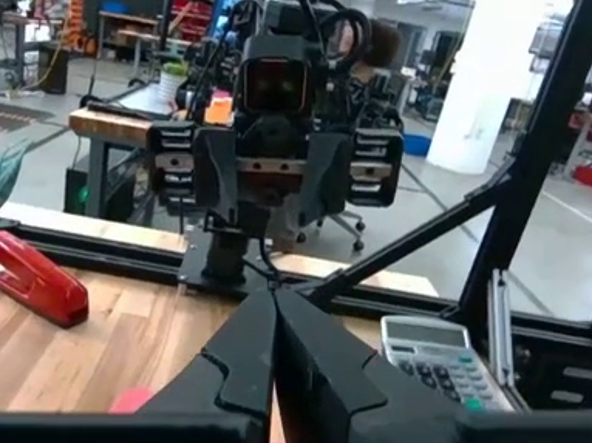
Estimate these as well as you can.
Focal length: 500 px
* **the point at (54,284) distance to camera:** 0.56 m
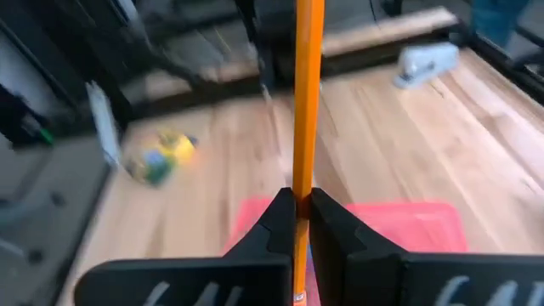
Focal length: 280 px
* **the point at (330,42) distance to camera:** 0.65 m
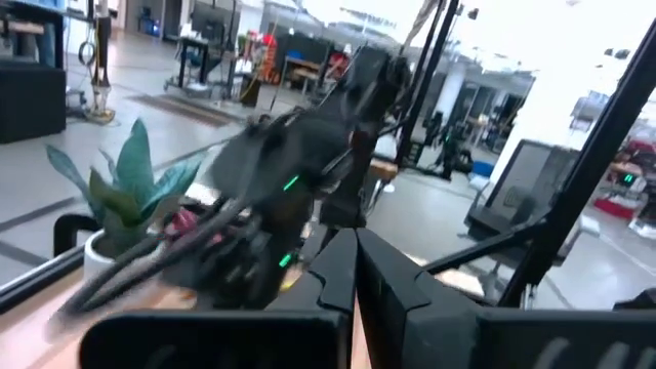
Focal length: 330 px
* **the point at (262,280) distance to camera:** 0.26 m
